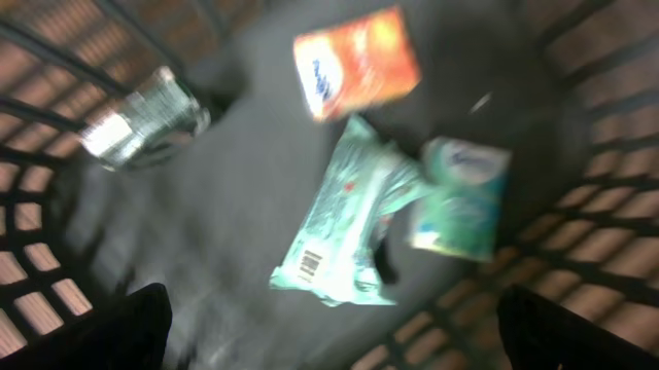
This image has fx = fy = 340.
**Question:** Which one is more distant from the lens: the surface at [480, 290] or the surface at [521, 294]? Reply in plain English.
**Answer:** Of the surface at [480, 290] and the surface at [521, 294], the camera is farther from the surface at [480, 290].

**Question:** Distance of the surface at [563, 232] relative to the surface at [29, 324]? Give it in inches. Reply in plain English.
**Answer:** In the real scene, the surface at [29, 324] and the surface at [563, 232] are separated by 12 inches, point to point.

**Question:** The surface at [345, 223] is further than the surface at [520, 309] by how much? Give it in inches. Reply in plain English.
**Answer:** The surface at [345, 223] sits deeper in the scene than the surface at [520, 309], by 5 inches.

